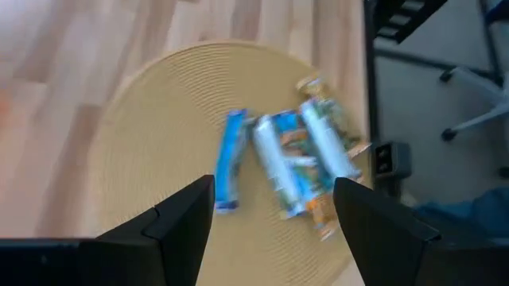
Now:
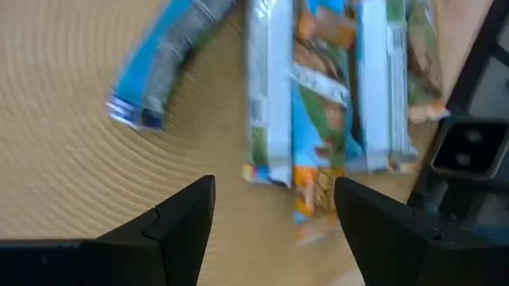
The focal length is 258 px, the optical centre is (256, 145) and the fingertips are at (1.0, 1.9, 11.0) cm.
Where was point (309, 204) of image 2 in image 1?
[321, 216]
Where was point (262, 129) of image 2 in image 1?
[282, 190]
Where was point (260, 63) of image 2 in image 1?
[268, 160]
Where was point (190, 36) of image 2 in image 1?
[235, 160]
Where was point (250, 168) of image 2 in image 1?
[283, 212]
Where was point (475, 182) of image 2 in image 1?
[393, 175]
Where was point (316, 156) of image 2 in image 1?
[312, 193]
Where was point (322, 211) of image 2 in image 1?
[328, 219]
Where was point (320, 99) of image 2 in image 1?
[302, 167]
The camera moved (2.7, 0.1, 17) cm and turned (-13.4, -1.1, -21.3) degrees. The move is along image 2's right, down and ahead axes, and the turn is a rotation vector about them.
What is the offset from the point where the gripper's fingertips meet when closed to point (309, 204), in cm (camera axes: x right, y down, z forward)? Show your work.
In image 1: (321, 216)
Lens distortion: small
Corrected for the turn = (321, 216) rotated by (13.4, 1.1, 21.3) degrees = (305, 174)
Disparity in y = 174 - 204 = -30 px
Pixels from centre = 174 - 145 = 29 px
Depth = (focal length * move down - pixels from centre * move ahead) / disparity = (258 * 0.1 - 29 * 17) / (-30) = (25.8 - 493) / (-30) = -467.2 / (-30) = 15.6 cm
Right of the camera = (x - centre x) * depth / focal length = (309 - 256) * 15.6 / 258 = 3.2 cm
Down from the camera = (y - centre y) * depth / focal length = (204 - 145) * 15.6 / 258 = 3.6 cm
From the fingertips = (right, down, depth) - fingertips = (3.2, 3.6, 15.6) - (1.0, 1.9, 11.0) = (2.2, 1.7, 4.6) cm
Between the fingers? no
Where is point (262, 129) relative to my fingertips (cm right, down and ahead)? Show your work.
In image 1: (282, 190)
Lens distortion: small, but the point shifts too little to triangulate reliably
Estimated depth: about 16.1 cm
Right of the camera = (x - centre x) * depth / focal length = (262 - 256) * 16.1 / 258 = 0.4 cm
Down from the camera = (y - centre y) * depth / focal length = (129 - 145) * 16.1 / 258 = -1.0 cm
From the fingertips = (right, down, depth) - fingertips = (0.4, -1.0, 16.1) - (1.0, 1.9, 11.0) = (-0.6, -2.9, 5.1) cm
Between the fingers? no
